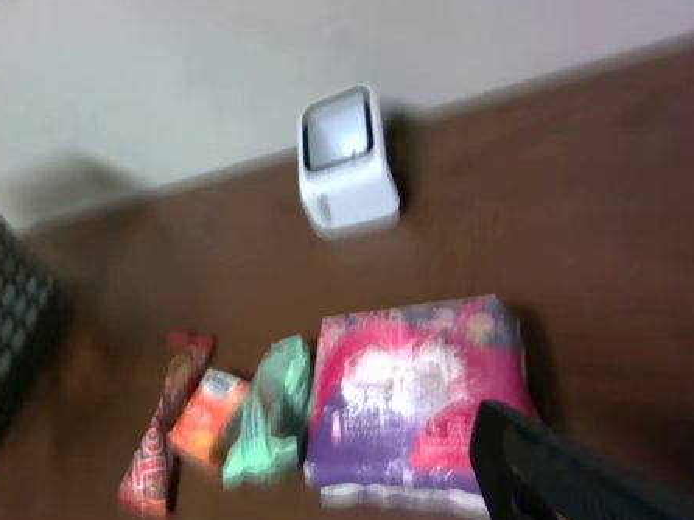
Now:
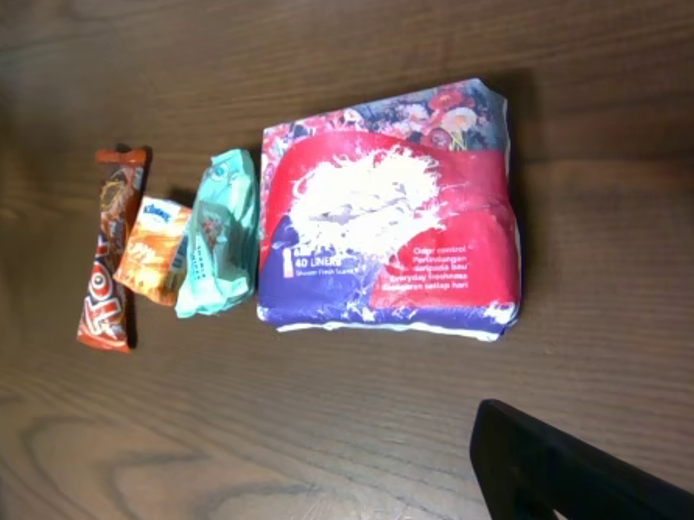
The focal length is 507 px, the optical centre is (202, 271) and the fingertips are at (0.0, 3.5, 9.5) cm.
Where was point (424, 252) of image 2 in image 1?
[457, 418]
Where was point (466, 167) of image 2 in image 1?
[488, 355]
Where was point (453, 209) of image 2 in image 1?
[480, 386]
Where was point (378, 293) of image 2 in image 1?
[417, 452]
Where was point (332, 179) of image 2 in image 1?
[378, 358]
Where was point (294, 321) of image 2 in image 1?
[339, 480]
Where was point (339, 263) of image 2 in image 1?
[383, 423]
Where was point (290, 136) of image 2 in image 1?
[344, 324]
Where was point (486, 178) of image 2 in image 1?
[505, 365]
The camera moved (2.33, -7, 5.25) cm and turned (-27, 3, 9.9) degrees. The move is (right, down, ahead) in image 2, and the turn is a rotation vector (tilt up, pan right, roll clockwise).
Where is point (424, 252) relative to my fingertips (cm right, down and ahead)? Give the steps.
In image 1: (457, 418)
Lens distortion: small
Without the rotation = (457, 418) rotated by (27, -3, -9.9) degrees = (424, 132)
Parallax in y = 132 - 252 = -120 px
Pixels from centre = 132 - 271 = -139 px
Depth = (focal length × move down - pixels from centre × move ahead) / parallax = (507 × (-7) - (-139) × 5.25) / (-120) = (-3549 - (-729.75)) / (-120) = -2819.25 / (-120) = 23.5 cm
Right of the camera = (x - centre x) × depth / focal length = (424 - 202) × 23.5 / 507 = 10.3 cm
Down from the camera = (y - centre y) × depth / focal length = (252 - 271) × 23.5 / 507 = -0.9 cm
From the fingertips = (right, down, depth) - fingertips = (10.3, -0.9, 23.5) - (0.0, 3.5, 9.5) = (10.3, -4.4, 14.0) cm
If I closed now, would that point be between the fingertips? no
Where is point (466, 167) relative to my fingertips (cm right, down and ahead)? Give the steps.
In image 1: (488, 355)
Lens distortion: small
Without the rotation = (488, 355) rotated by (27, -3, -9.9) degrees = (458, 61)
Parallax in y = 61 - 167 = -106 px
Pixels from centre = 61 - 271 = -210 px
Depth = (focal length × move down - pixels from centre × move ahead) / parallax = (507 × (-7) - (-210) × 5.25) / (-106) = (-3549 - (-1102.5)) / (-106) = -2446.5 / (-106) = 23.1 cm
Right of the camera = (x - centre x) × depth / focal length = (466 - 202) × 23.1 / 507 = 12.0 cm
Down from the camera = (y - centre y) × depth / focal length = (167 - 271) × 23.1 / 507 = -4.7 cm
From the fingertips = (right, down, depth) - fingertips = (12.0, -4.7, 23.1) - (0.0, 3.5, 9.5) = (12.0, -8.2, 13.6) cm
If I closed now, would that point be between the fingertips? no
